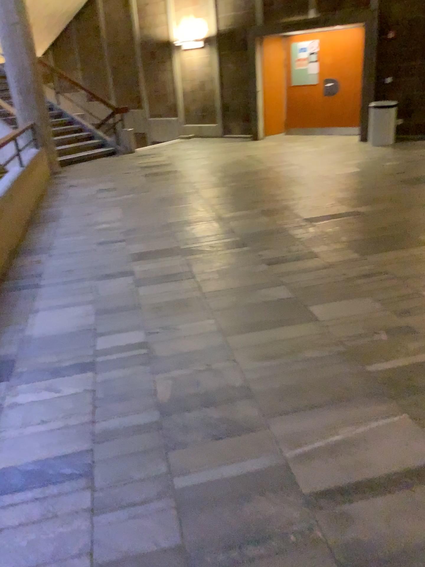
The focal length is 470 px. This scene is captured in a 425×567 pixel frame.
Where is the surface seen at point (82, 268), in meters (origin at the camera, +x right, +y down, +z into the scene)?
(-1.10, -0.08, 3.99)

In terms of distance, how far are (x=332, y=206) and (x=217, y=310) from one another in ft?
7.82

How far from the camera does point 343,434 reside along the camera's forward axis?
1.96 meters

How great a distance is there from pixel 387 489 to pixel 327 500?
22 cm

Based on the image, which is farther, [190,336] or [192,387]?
[190,336]

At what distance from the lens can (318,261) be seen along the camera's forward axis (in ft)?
12.1

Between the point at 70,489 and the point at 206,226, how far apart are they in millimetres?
3266

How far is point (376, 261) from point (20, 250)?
3.24 metres

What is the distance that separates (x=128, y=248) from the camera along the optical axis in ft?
14.3

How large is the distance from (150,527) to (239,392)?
31.4 inches

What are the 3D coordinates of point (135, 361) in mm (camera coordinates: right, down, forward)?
(-424, 464, 2594)

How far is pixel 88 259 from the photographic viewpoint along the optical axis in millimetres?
4176

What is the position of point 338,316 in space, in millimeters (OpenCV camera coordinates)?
(779, 241, 2869)

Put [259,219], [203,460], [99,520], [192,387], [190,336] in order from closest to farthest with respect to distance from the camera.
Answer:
1. [99,520]
2. [203,460]
3. [192,387]
4. [190,336]
5. [259,219]

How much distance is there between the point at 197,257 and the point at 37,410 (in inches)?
80.0

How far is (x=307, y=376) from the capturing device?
2346 millimetres

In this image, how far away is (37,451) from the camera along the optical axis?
201cm

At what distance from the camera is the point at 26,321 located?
3148mm

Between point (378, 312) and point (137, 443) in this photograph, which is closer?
point (137, 443)

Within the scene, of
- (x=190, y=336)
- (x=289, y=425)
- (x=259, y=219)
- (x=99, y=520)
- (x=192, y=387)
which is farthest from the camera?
(x=259, y=219)

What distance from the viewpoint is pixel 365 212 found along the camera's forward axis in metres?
4.63

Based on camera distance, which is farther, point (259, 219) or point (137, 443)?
point (259, 219)

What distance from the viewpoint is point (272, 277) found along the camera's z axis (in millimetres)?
3488
